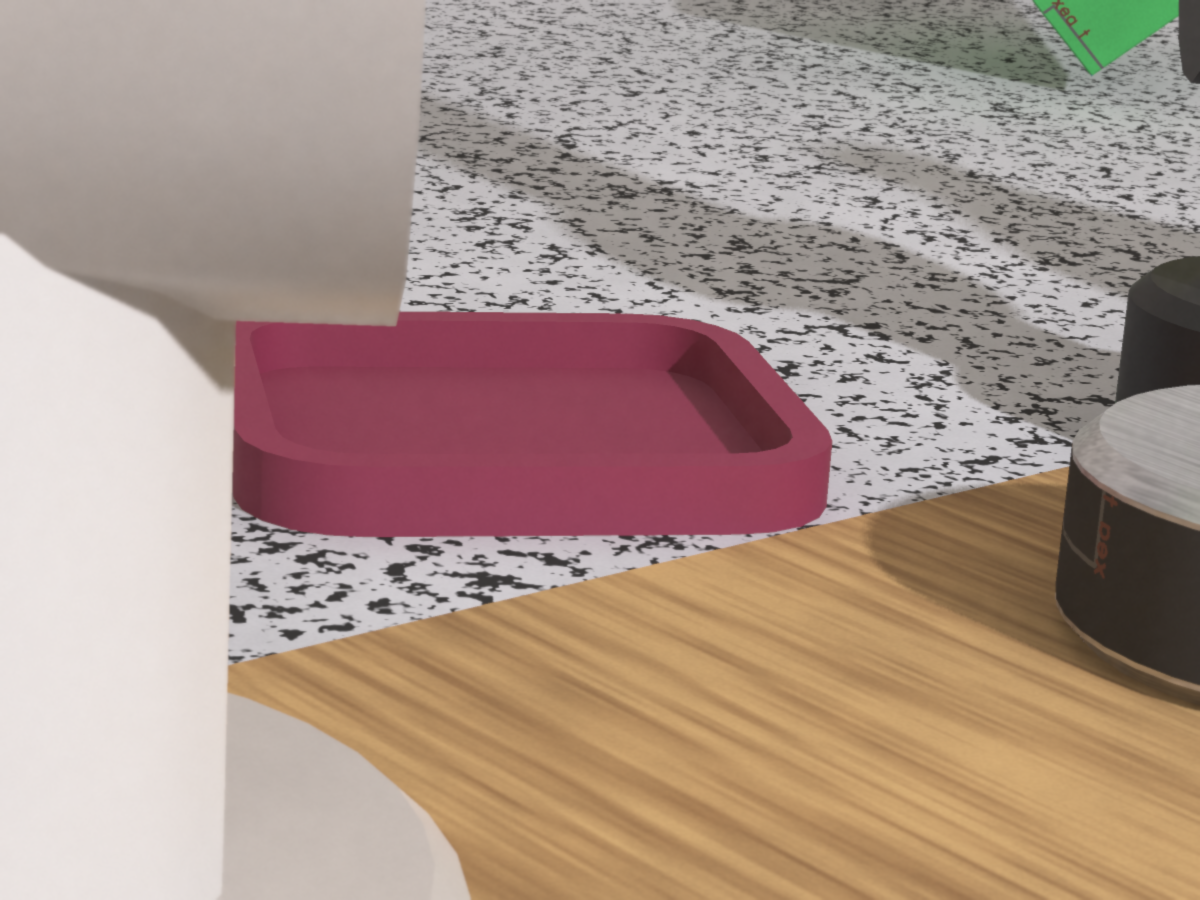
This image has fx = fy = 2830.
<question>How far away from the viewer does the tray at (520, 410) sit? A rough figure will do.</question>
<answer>approximately 58 cm</answer>
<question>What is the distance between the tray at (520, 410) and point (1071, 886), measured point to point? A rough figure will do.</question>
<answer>approximately 22 cm</answer>
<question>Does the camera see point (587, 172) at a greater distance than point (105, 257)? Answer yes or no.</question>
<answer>yes</answer>
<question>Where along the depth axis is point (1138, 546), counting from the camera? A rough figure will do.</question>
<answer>approximately 45 cm</answer>
